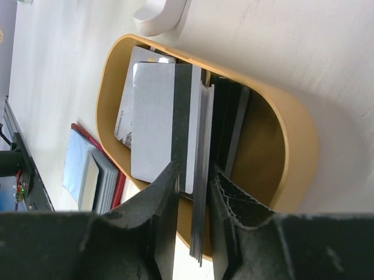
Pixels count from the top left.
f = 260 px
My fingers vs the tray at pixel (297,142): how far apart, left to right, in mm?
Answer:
50 millimetres to the right.
